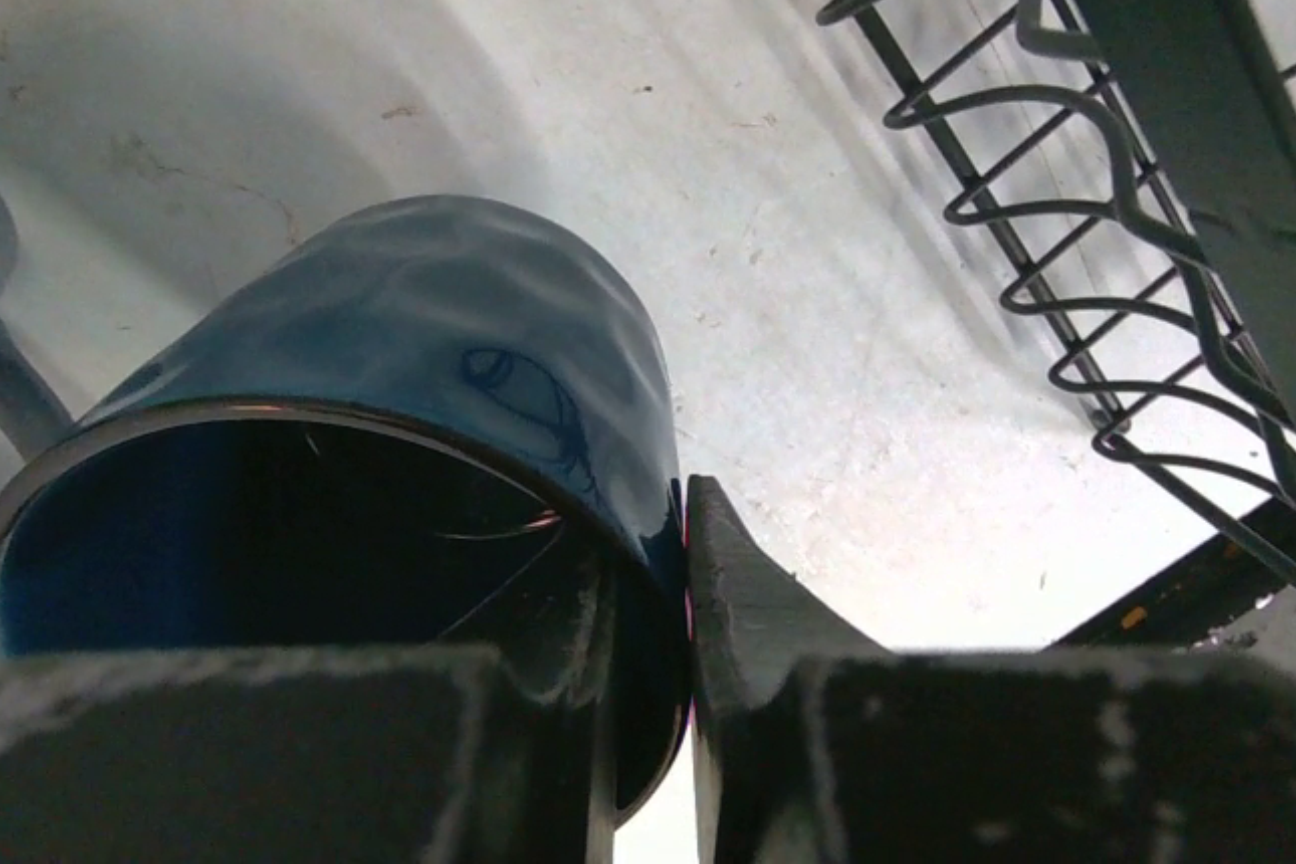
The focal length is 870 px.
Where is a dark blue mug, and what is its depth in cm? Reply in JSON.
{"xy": [404, 412], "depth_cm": 9.2}
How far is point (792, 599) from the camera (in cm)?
8.8
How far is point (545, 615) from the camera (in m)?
0.083
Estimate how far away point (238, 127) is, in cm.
18.4
